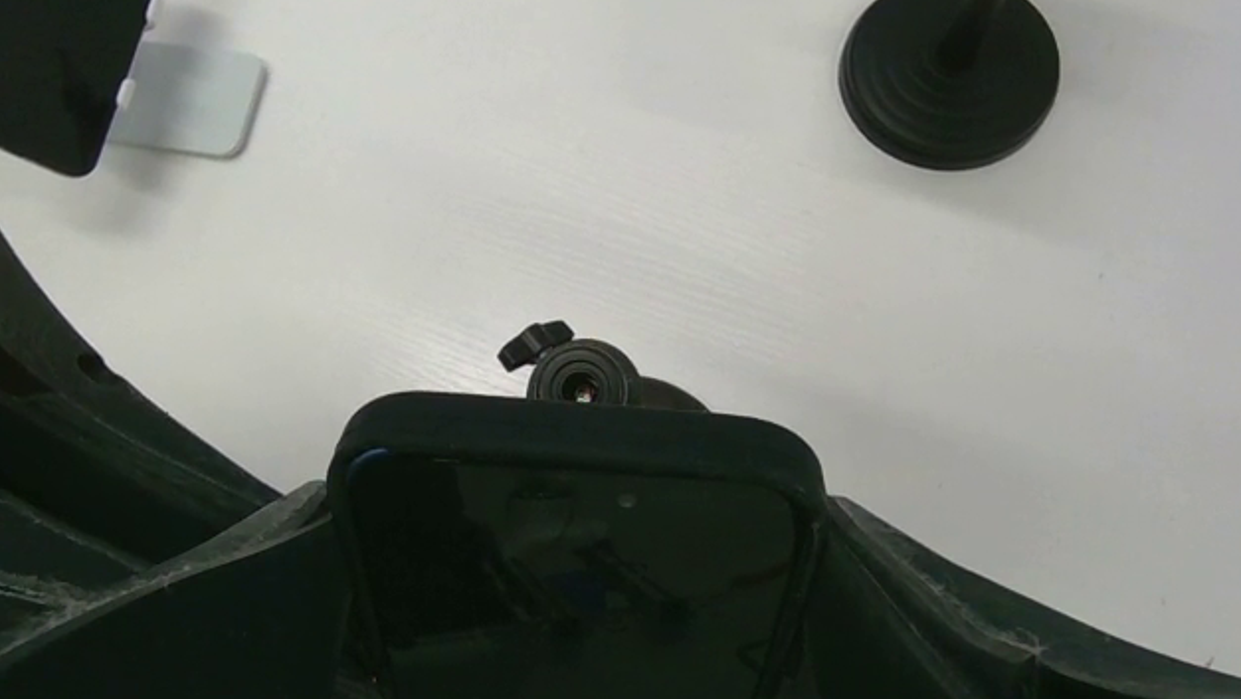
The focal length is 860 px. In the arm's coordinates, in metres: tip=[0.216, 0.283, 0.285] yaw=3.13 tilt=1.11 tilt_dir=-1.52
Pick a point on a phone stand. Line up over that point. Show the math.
Phone stand: at (951, 54)
Where the gripper would land: (576, 510)
Offset right in the picture: about 0.157 m
Offset up in the picture: about 0.261 m
Picture right, in the arm's axes = (cos(yaw), sin(yaw)) = (cos(3.13), sin(3.13)) = (-1.000, 0.012)
Picture up, in the arm's axes = (-sin(yaw), cos(yaw)) = (-0.012, -1.000)
Move = offset right * picture right + offset up * picture up = 0.157 * (-1.000, 0.012) + 0.261 * (-0.012, -1.000) = (-0.160, -0.259) m
Target = tip + move = (0.216, 0.283) + (-0.160, -0.259) = (0.056, 0.024) m
Distance to move = sqrt((-0.160)^2 + (-0.259)^2) = 0.304 m
Lined up already (within 0.02 m)? 0.304 >= 0.02, so no
